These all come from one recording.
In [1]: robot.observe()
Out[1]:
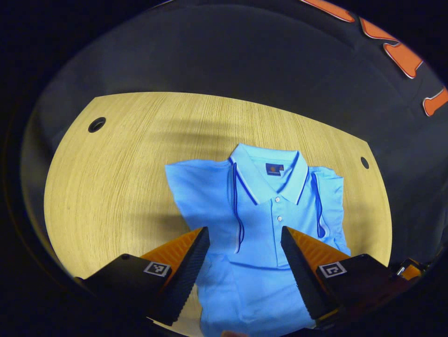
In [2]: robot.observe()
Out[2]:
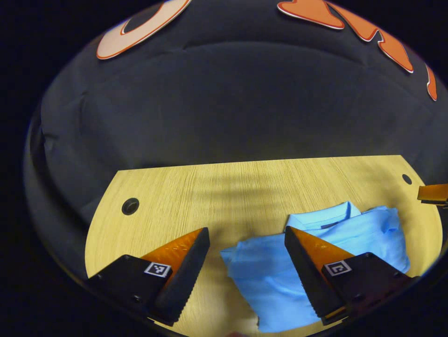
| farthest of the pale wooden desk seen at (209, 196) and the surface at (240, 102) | the pale wooden desk seen at (209, 196) |
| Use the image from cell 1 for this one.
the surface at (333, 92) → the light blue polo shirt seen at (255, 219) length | 40.6cm |
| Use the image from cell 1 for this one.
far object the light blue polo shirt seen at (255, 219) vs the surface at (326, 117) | the surface at (326, 117) |
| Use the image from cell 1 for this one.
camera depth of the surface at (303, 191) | 26.8cm |
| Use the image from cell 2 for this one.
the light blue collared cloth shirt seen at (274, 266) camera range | 17.3cm |
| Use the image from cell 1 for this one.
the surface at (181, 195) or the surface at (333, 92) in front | the surface at (181, 195) |
